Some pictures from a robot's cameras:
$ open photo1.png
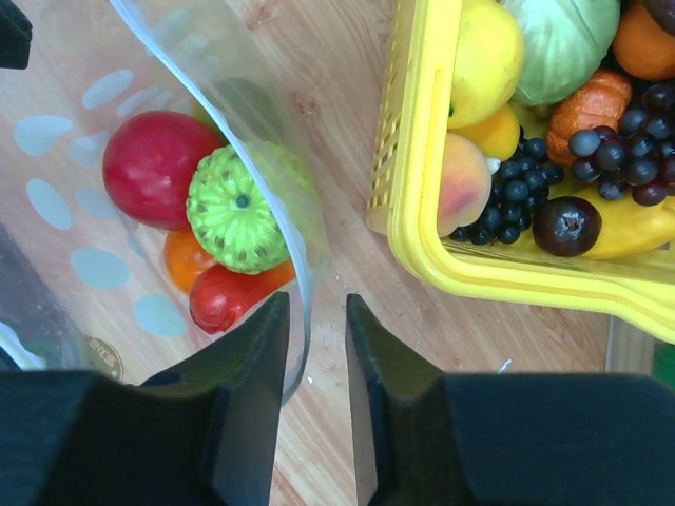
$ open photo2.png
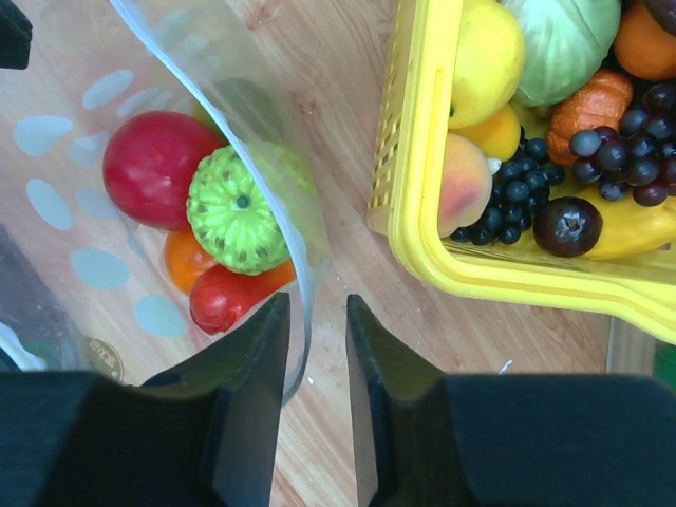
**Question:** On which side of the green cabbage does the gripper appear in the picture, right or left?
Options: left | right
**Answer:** left

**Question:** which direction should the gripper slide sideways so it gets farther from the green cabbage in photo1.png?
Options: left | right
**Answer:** left

